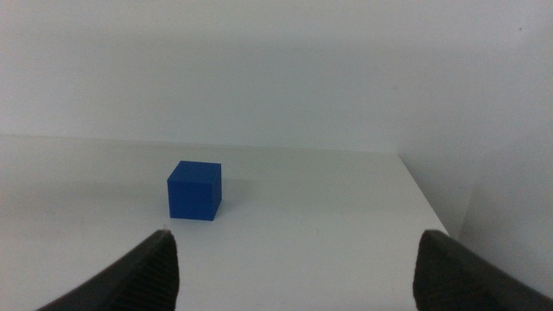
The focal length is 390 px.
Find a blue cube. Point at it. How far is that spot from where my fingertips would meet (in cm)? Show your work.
Where the fingertips would meet: at (294, 262), depth ≈ 11.9 cm
Blue cube: at (194, 190), depth ≈ 43.5 cm
Forward = object depth − fingertip depth = 43.5 − 11.9 = 31.6 cm
Right of the fingertips ≈ -9.2 cm
Down from the fingertips ≈ 0.5 cm
Total distance = √(forward² + right² + down²) = √(31.6² + (-9.2)² + 0.5²) = 32.9 cm
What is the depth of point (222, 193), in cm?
51.0
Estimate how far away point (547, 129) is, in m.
0.508
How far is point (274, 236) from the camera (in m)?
0.432
